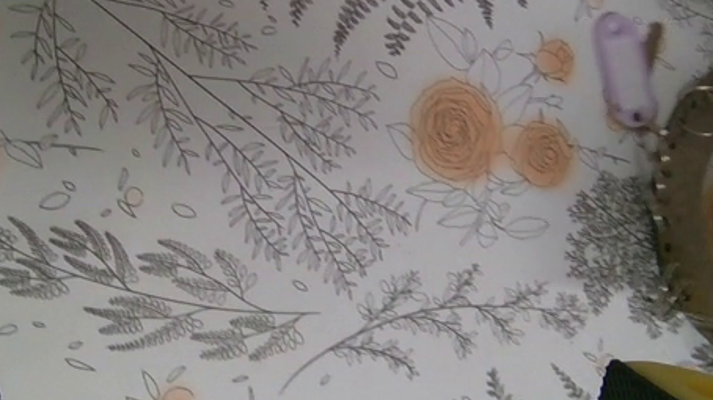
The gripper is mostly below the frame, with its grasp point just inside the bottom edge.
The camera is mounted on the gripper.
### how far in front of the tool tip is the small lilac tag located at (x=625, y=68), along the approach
186 mm

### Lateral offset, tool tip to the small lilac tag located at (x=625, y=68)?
right 144 mm

